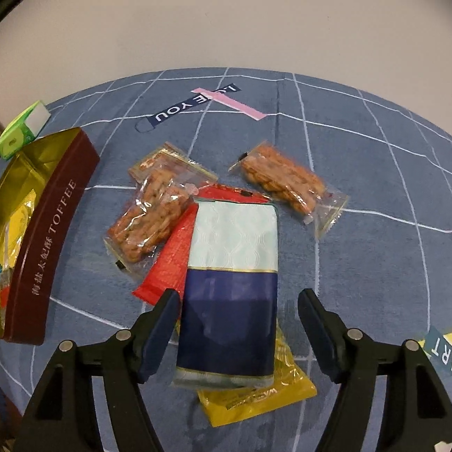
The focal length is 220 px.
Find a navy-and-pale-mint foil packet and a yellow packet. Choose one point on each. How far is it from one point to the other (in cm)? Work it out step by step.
Navy-and-pale-mint foil packet: at (229, 308), depth ~ 11.0 cm
Yellow packet: at (231, 405), depth ~ 10.2 cm
Offset in the image plane ~ 6.5 cm
Depth offset = 11.0 - 10.2 = 0.8 cm
Total distance = sqrt(offset in the image plane**2 + depth offset**2) = sqrt(6.5**2 + 0.8**2) = 6.5 cm
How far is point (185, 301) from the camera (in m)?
0.116
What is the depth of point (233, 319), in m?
0.107
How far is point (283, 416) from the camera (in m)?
0.109
